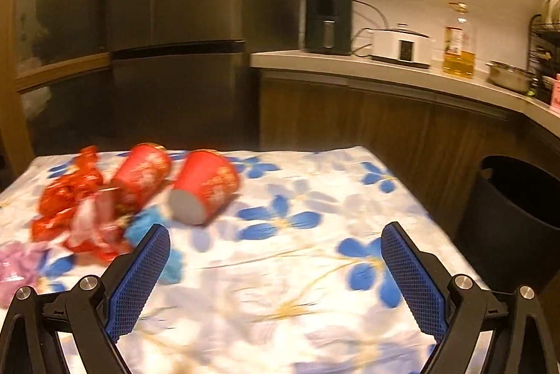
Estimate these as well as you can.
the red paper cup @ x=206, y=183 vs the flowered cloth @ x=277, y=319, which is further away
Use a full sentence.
Seen from the camera, of the red paper cup @ x=206, y=183 and the flowered cloth @ x=277, y=319 the further one is the red paper cup.

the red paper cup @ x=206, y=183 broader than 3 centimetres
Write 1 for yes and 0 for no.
1

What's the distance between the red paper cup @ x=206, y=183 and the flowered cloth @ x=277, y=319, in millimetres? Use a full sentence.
The straight-line distance between the red paper cup @ x=206, y=183 and the flowered cloth @ x=277, y=319 is 165 millimetres.

